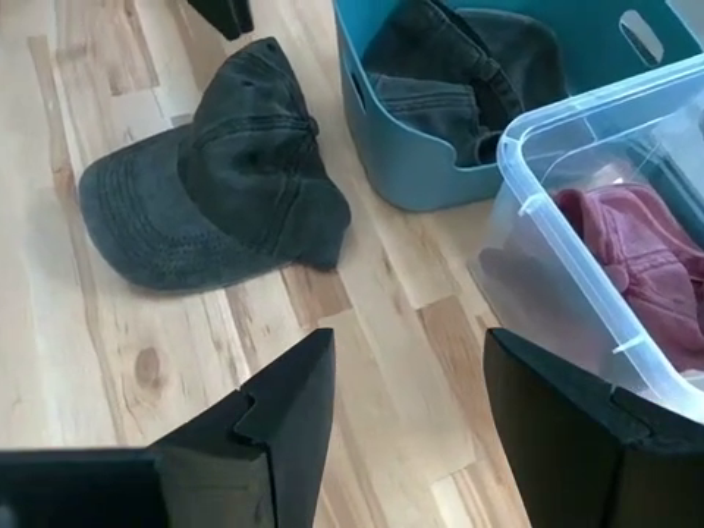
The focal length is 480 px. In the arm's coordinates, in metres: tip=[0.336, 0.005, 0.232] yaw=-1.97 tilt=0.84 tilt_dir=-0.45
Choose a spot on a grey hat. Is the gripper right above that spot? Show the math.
Grey hat: at (214, 204)
Where the gripper would land: (370, 456)
Gap right in the image ≈ -0.118 m
Gap up in the image ≈ 0.166 m
Image right, in the arm's axes = (cos(yaw), sin(yaw)) = (cos(-1.97), sin(-1.97)) = (-0.389, -0.921)
Image up, in the arm's axes = (-sin(yaw), cos(yaw)) = (0.921, -0.389)
Move = gap right · image right + gap up · image up = -0.118 · (-0.389, -0.921) + 0.166 · (0.921, -0.389) = (0.199, 0.044) m
Goal = tip + move = (0.336, 0.005) + (0.199, 0.044) = (0.535, 0.049) m
Distance to move = √(0.199² + 0.044²) = 0.204 m
Lined up (within 0.02 m)? 0.204 ≥ 0.02, so no
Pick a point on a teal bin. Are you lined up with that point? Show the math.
Teal bin: at (417, 178)
Where the gripper would land: (370, 456)
Gap right in the image ≈ 0.031 m
Gap up in the image ≈ 0.187 m
Image right, in the arm's axes = (cos(yaw), sin(yaw)) = (cos(-1.97), sin(-1.97)) = (-0.389, -0.921)
Image up, in the arm's axes = (-sin(yaw), cos(yaw)) = (0.921, -0.389)
Move = gap right · image right + gap up · image up = 0.031 · (-0.389, -0.921) + 0.187 · (0.921, -0.389) = (0.160, -0.101) m
Goal = tip + move = (0.336, 0.005) + (0.160, -0.101) = (0.496, -0.096) m
Distance to move = √(0.160² + (-0.101)²) = 0.189 m
Lined up (within 0.02 m)? 0.189 ≥ 0.02, so no
